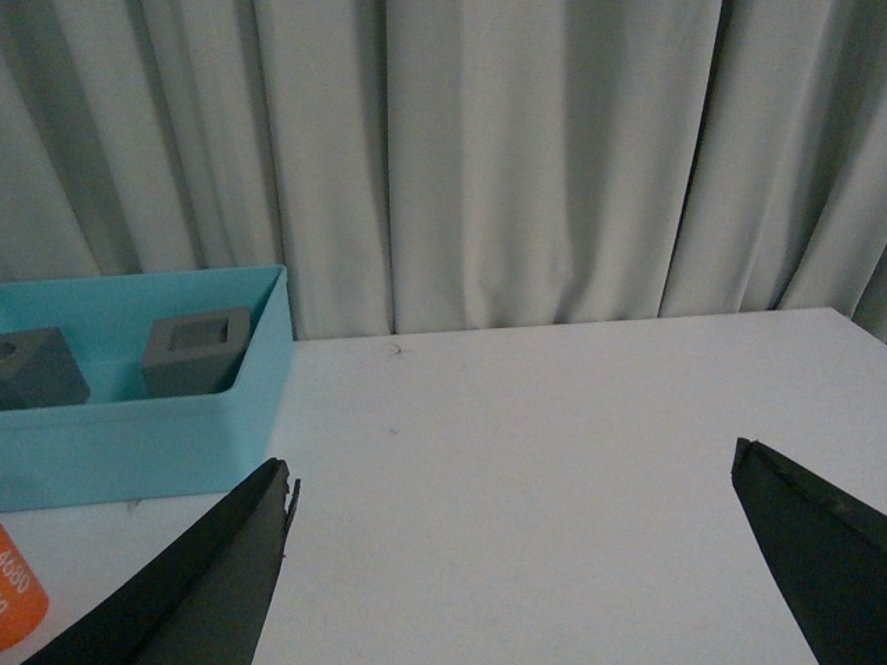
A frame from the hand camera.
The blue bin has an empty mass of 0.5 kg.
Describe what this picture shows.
A light blue bin holding two dark grey blocks sits on a white table in front of pale grey curtains, with part of an orange object at the left edge and two dark gripper fingers in the foreground.
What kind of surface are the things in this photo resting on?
They are resting on a plain white tabletop.
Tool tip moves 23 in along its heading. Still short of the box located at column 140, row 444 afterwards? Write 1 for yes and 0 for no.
0
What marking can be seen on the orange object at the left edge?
Pale printed digits
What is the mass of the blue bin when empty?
0.5 kg
